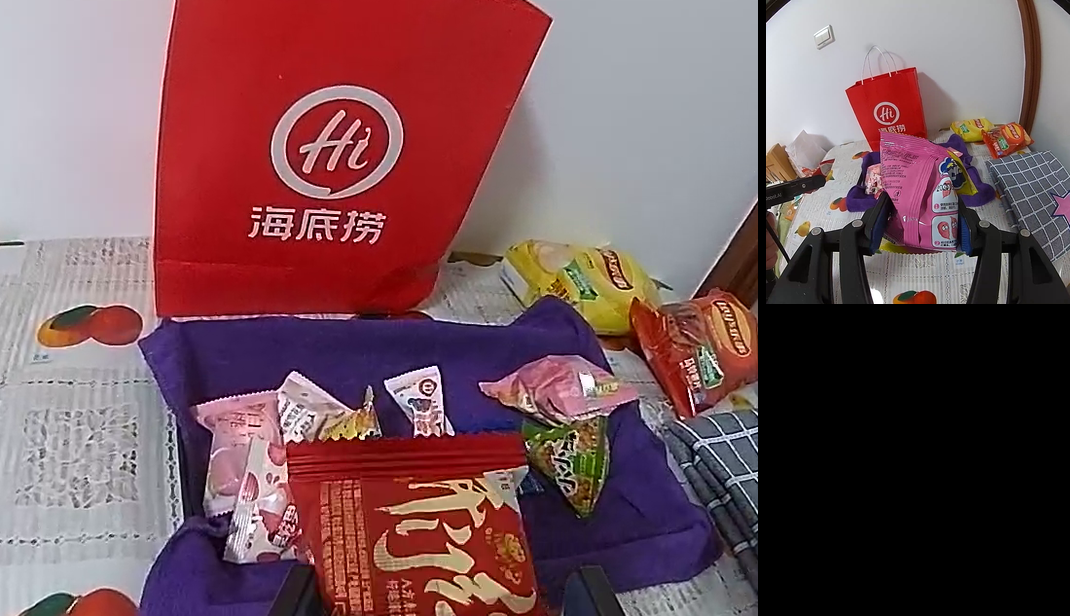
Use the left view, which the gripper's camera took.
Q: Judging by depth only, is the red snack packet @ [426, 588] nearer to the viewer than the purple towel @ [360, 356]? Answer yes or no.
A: Yes
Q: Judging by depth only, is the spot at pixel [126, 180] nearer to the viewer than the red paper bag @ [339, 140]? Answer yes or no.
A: No
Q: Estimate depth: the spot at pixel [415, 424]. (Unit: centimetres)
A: 39.5 cm
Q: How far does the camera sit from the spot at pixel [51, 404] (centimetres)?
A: 35.4 cm
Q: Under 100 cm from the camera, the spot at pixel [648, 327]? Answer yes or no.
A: Yes
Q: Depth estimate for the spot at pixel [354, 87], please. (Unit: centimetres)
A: 35.5 cm
